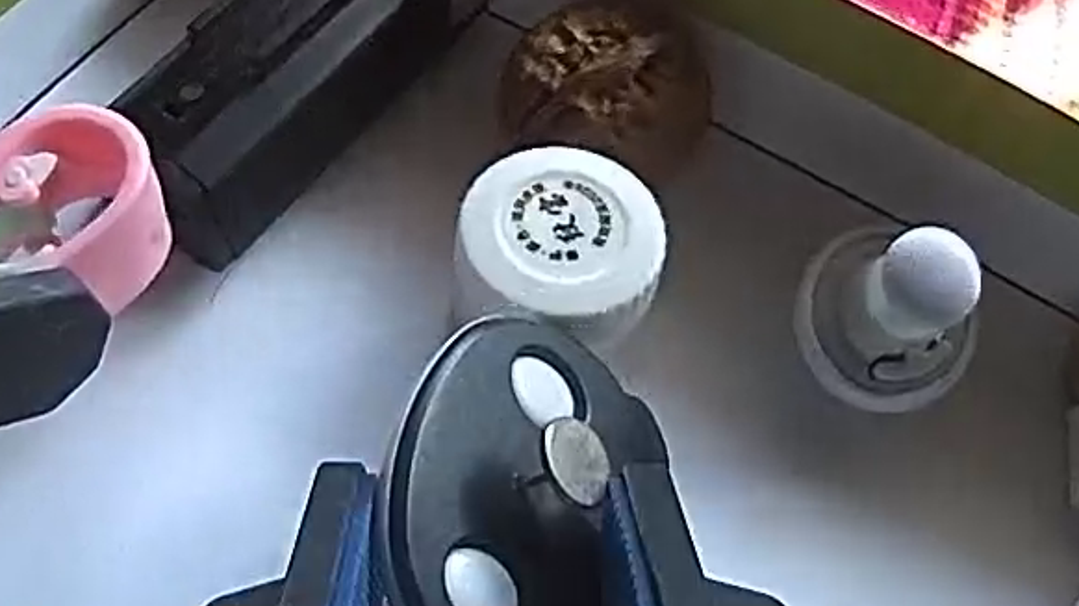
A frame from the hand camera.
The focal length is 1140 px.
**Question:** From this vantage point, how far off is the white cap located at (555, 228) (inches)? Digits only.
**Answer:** 5.7

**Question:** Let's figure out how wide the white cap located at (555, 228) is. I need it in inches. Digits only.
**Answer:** 1.0

